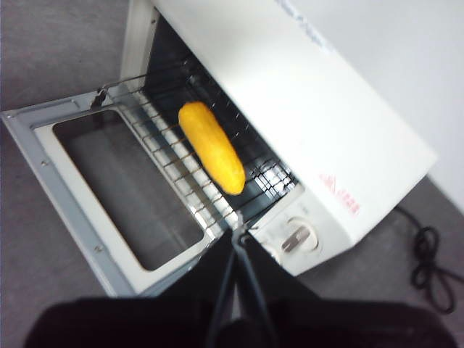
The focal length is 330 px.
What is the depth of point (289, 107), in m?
0.344
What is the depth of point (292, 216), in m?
0.326
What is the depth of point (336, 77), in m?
0.410
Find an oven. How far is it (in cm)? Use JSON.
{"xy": [330, 159], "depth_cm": 32.7}
